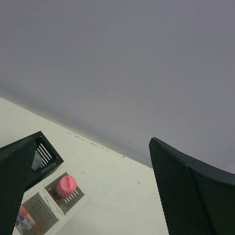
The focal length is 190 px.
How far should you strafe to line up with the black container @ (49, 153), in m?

Left: 0.126 m.

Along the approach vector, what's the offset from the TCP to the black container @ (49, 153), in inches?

Around 7.5 in.

